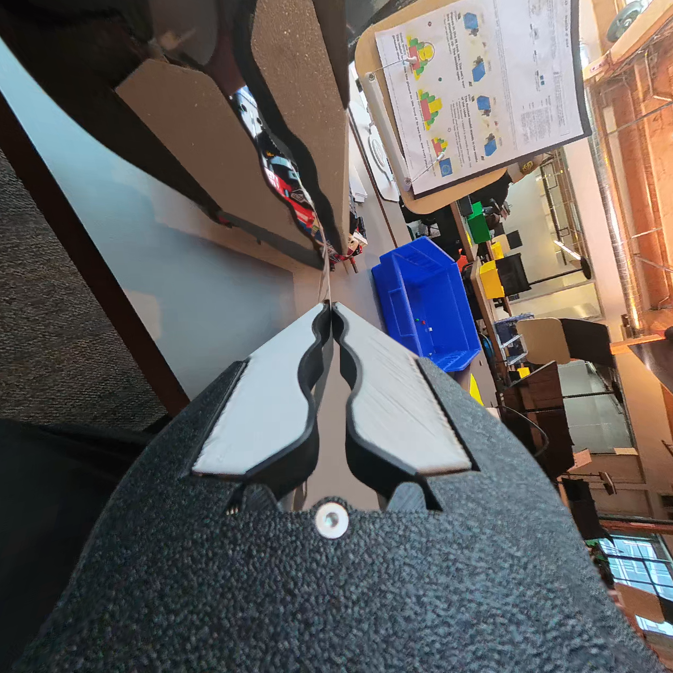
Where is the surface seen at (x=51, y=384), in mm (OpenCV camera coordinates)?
(-653, 108, 667)

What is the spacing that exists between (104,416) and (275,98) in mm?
895

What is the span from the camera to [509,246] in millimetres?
4851

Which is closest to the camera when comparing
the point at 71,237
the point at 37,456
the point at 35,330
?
the point at 71,237

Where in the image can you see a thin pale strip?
(329,292)

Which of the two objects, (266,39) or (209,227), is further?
(209,227)

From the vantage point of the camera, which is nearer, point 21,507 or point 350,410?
point 350,410

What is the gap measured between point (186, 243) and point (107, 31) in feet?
0.511

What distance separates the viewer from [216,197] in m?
0.105

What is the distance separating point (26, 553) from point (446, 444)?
0.256 m

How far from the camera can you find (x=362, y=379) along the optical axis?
90mm

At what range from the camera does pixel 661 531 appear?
4.668 meters

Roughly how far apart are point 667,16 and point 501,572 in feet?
19.368

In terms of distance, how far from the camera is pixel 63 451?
0.199m

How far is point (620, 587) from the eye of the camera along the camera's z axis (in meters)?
2.271

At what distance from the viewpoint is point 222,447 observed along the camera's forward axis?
68 millimetres

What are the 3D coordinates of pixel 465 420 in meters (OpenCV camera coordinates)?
(0.034, 0.022, 0.076)

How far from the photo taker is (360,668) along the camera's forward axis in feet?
0.123
